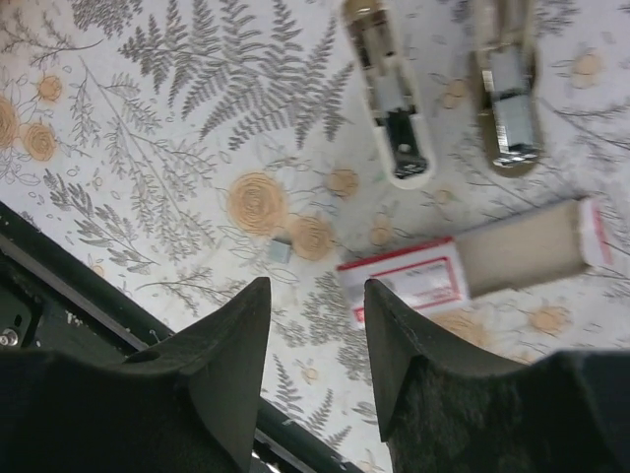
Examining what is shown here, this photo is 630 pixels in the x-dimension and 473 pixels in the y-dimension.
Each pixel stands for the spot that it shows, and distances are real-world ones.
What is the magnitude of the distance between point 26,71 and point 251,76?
0.174 meters

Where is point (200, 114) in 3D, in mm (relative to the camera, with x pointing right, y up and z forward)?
(-75, 80, 244)

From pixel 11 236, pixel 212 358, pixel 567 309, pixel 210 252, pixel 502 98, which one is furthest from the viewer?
pixel 11 236

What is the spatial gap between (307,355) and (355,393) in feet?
0.130

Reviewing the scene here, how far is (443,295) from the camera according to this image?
0.207m

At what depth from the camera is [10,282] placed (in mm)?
301

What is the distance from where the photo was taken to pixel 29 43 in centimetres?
26.7

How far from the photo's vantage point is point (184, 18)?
0.236 m

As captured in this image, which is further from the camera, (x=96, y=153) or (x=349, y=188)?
(x=96, y=153)

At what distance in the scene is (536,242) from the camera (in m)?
0.208

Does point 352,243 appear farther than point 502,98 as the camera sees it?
Yes

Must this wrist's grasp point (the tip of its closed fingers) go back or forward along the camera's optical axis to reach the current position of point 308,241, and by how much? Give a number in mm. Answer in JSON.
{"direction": "forward", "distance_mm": 90}

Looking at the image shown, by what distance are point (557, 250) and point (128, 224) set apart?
0.271m

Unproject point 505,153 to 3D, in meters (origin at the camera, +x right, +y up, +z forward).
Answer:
(0.094, 0.044, 0.192)

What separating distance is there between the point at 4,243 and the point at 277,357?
241 millimetres

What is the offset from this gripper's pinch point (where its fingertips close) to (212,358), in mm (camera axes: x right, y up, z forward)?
(-20, -4, -75)

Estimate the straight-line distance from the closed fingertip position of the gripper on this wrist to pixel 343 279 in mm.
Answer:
71

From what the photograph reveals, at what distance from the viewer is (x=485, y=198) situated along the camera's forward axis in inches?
8.29

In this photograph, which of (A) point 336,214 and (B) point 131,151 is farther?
(B) point 131,151

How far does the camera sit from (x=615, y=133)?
0.191m

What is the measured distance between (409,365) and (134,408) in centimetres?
4.8

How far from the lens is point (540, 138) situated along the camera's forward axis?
0.639 ft

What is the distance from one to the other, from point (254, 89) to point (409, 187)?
11.0 centimetres

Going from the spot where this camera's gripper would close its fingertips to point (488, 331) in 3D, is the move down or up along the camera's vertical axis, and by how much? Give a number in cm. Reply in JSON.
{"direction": "down", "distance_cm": 3.4}

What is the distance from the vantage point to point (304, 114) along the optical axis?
22.8 centimetres

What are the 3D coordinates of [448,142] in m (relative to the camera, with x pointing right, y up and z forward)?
(0.071, 0.054, 0.211)

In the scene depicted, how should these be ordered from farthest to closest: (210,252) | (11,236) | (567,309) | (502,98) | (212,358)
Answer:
(11,236) > (210,252) > (567,309) > (502,98) > (212,358)
